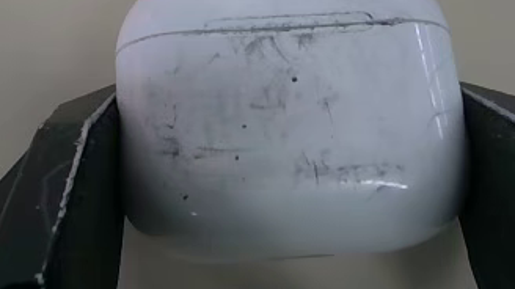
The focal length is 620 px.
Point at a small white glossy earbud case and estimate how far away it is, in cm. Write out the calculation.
Position in the image: (289, 96)
Edges: (122, 122), (460, 101)
Apparent size = √((460 - 122)² + (122 - 101)²) = 339 px
True size ≈ 4.5 cm
Distance = focal length · true size / apparent size = 620 · 4.5 / 339 = 8.2 cm
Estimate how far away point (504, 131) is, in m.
0.076
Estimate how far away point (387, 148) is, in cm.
7.9
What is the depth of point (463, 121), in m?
0.084
